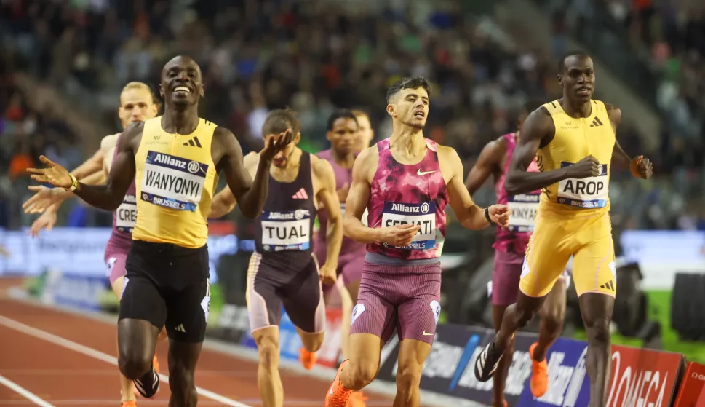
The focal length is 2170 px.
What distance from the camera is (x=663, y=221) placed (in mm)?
46187

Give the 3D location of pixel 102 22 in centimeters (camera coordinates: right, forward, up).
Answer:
(-628, 5450, 453)

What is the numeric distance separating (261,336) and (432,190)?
2.97 metres

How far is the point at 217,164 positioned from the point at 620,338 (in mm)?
15586

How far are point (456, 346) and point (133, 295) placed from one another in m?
8.98

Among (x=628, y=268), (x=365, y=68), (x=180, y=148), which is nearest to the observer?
(x=180, y=148)

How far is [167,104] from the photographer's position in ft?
48.1

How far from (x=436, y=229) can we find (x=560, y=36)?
1923 inches

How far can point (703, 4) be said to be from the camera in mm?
66000

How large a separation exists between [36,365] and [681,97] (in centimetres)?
3450

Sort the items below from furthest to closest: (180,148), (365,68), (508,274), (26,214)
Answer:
(365,68) → (26,214) → (508,274) → (180,148)

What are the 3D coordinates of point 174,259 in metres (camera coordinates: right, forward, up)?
(-1.18, 14.41, -0.37)

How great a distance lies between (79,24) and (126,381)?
3694 centimetres

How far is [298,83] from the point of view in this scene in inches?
2085

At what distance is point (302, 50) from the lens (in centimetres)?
5609

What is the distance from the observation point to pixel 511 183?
51.3 feet

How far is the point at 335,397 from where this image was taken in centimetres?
1546

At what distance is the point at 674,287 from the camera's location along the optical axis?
2912 cm

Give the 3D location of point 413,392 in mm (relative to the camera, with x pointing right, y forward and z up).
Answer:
(414, 14703, -1276)

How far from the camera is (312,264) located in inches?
743

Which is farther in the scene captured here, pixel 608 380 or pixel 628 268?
pixel 628 268

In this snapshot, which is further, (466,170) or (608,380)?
(466,170)
